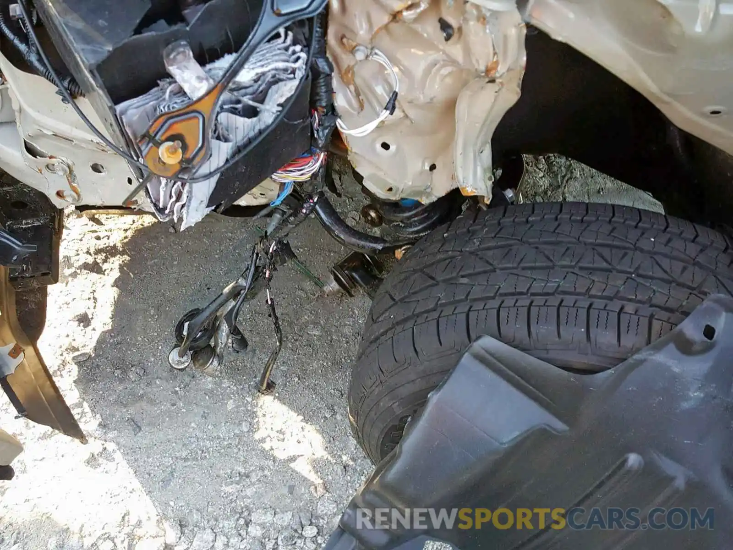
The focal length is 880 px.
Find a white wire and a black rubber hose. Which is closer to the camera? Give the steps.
White wire: pixel (385, 111), depth ≈ 107.9 cm
Black rubber hose: pixel (349, 231), depth ≈ 138.6 cm
Depths: 107.9 < 138.6
Closer: white wire
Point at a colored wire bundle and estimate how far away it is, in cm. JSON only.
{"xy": [300, 167], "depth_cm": 117.4}
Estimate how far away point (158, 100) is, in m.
0.97
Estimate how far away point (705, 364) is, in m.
1.04
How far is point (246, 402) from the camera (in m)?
1.65
